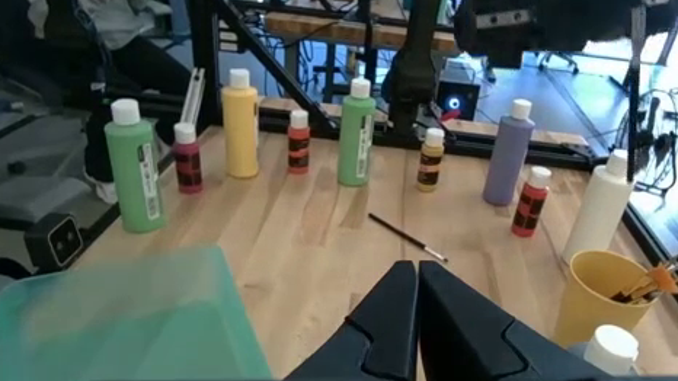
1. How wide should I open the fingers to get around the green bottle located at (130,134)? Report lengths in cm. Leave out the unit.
5.0
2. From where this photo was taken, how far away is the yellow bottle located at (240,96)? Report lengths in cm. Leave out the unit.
66.5
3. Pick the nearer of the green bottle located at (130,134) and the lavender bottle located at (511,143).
green bottle
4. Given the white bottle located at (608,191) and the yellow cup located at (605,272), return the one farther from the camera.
white bottle
